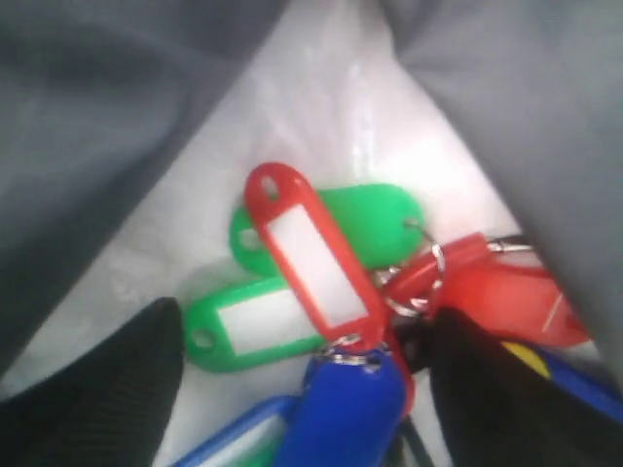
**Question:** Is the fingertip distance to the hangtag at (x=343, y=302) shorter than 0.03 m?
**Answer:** yes

